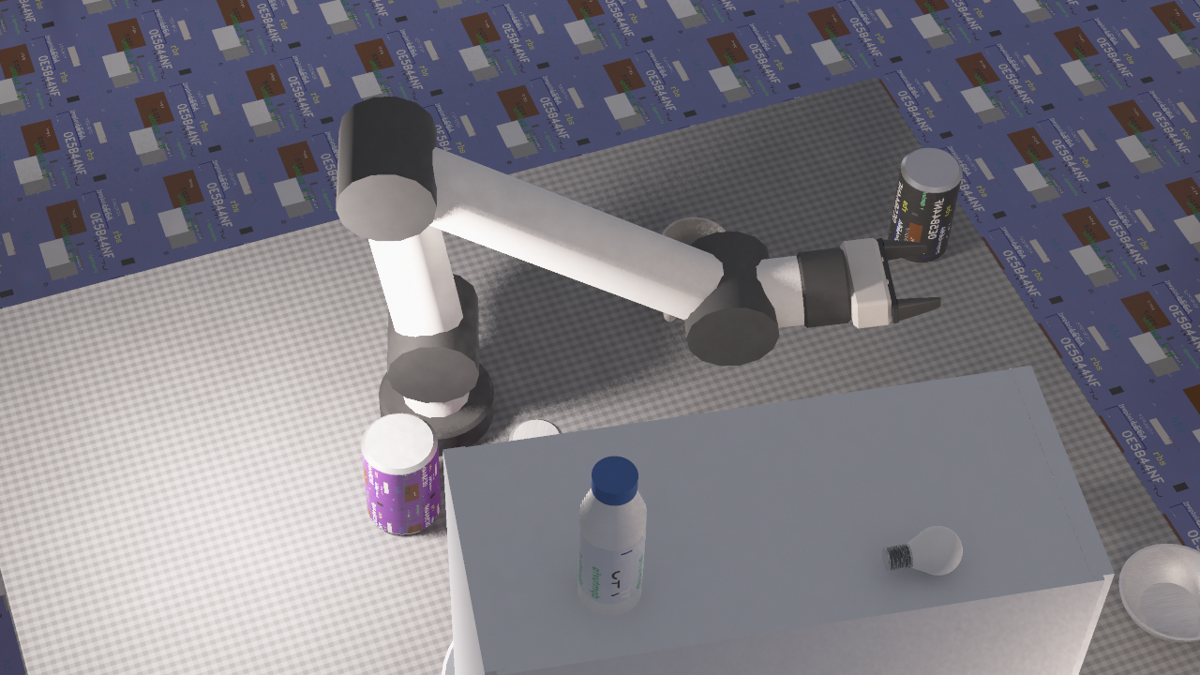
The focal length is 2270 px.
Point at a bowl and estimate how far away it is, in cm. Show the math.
Pixel: (1163, 591)
Edge pixels: (1159, 544), (1159, 637)
Size in pixels = 637 - 544 = 93 px
Actual size ≈ 9.4 cm
Distance from the camera = focal length × actual size / size in pixels = 2270 × 9.4 / 93 = 229.4 cm
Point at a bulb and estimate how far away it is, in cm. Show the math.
Pixel: (926, 552)
Edge pixels: (882, 550), (962, 550)
Size in pixels = 962 - 882 = 80 px
Actual size ≈ 5.4 cm
Distance from the camera = focal length × actual size / size in pixels = 2270 × 5.4 / 80 = 153.2 cm
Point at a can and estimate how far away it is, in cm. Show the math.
Pixel: (925, 202)
Edge pixels: (894, 199), (953, 211)
Size in pixels = √((953 - 894)² + (211 - 199)²) = 60 px
Actual size ≈ 6.4 cm
Distance from the camera = focal length × actual size / size in pixels = 2270 × 6.4 / 60 = 242.1 cm
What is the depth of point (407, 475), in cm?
217.5
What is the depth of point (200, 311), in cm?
243.1
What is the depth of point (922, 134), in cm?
367.1
